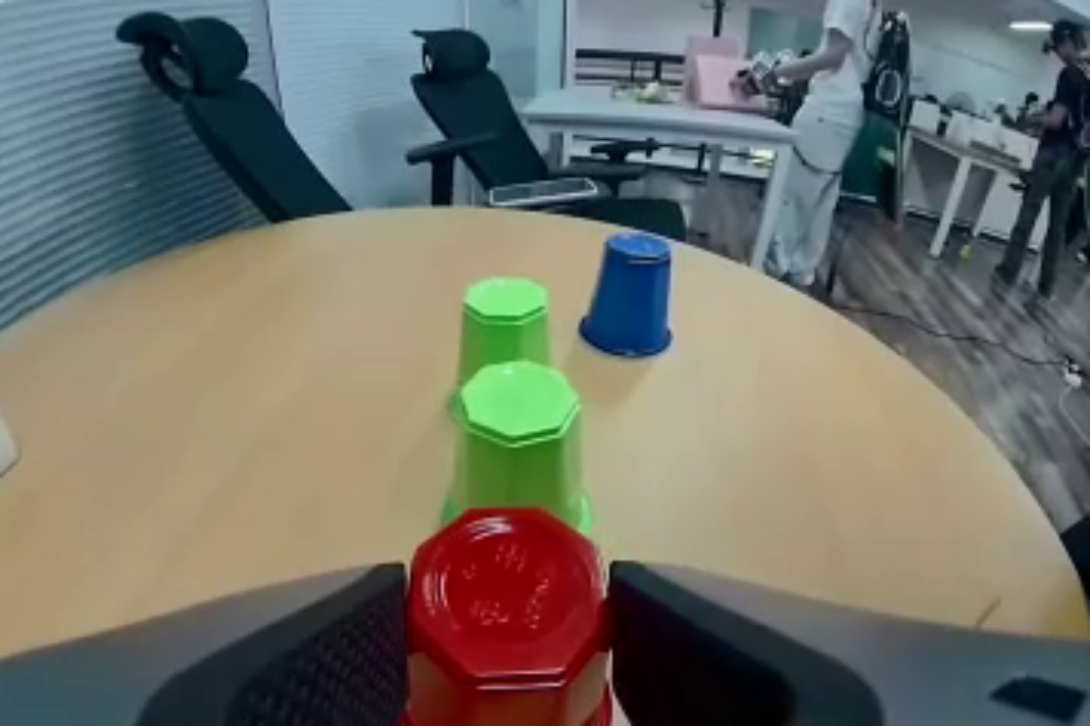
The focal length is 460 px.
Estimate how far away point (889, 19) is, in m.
1.367
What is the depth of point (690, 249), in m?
0.525
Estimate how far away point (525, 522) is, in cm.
9.8
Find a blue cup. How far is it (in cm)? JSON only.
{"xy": [632, 298], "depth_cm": 32.9}
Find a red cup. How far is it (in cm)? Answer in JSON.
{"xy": [506, 654], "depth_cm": 7.9}
